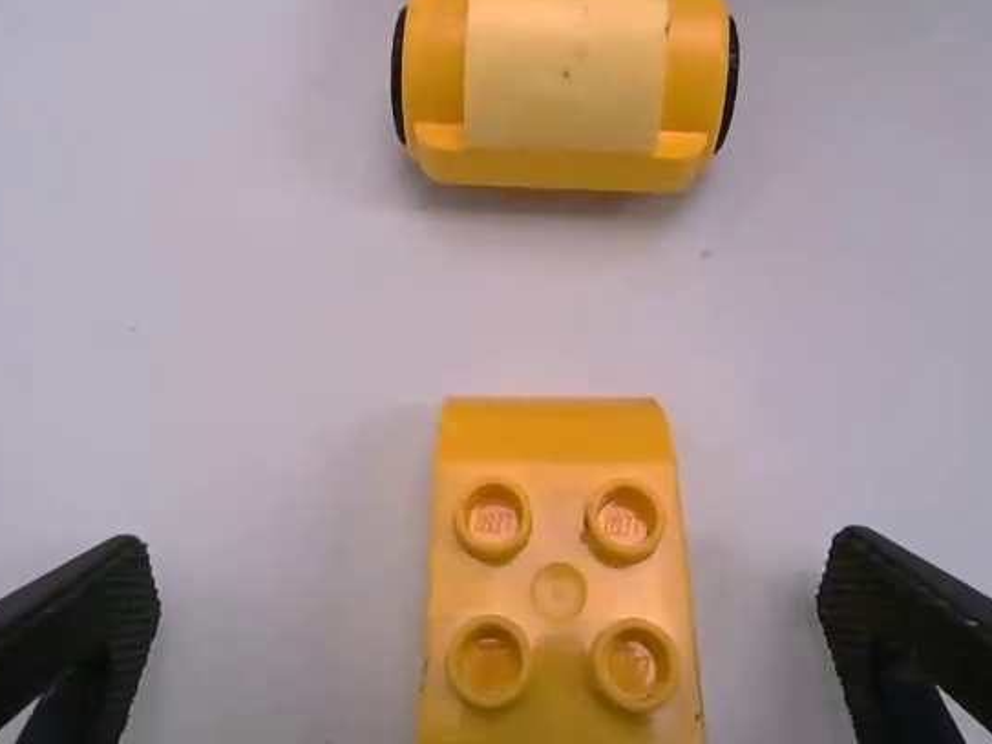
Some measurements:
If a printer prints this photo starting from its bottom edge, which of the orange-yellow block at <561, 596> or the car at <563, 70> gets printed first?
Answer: the orange-yellow block
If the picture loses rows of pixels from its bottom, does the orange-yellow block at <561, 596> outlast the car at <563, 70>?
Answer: no
